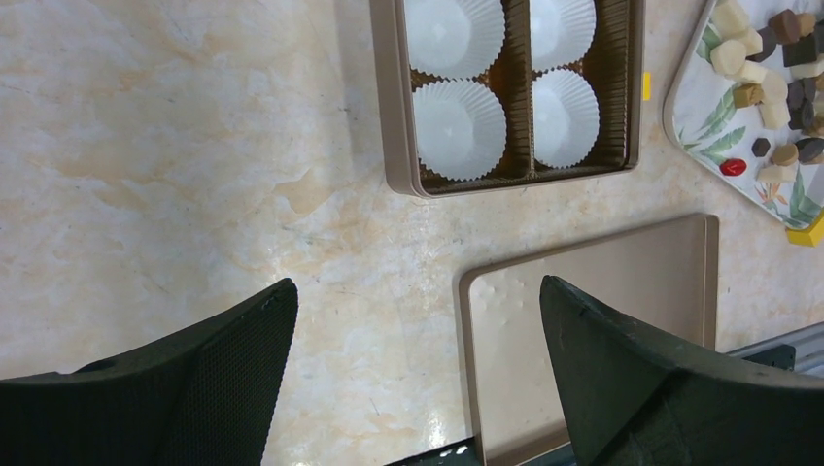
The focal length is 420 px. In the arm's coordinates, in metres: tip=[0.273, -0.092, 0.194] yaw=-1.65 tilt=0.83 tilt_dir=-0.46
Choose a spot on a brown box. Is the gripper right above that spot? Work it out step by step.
Brown box: at (610, 67)
Spot straight below the gripper: (328, 233)
Gap right in the image ~ 0.227 m
Gap up in the image ~ 0.134 m
Image right, in the arm's axes = (cos(yaw), sin(yaw)) = (cos(-1.65), sin(-1.65)) = (-0.079, -0.997)
Image up, in the arm's axes = (-sin(yaw), cos(yaw)) = (0.997, -0.079)
Move = gap right * image right + gap up * image up = 0.227 * (-0.079, -0.997) + 0.134 * (0.997, -0.079) = (0.116, -0.237) m
Goal = tip + move = (0.273, -0.092) + (0.116, -0.237) = (0.389, -0.329) m
Distance to move = sqrt(0.116**2 + (-0.237)**2) = 0.264 m
Lined up (within 0.02 m)? 0.264 >= 0.02, so no
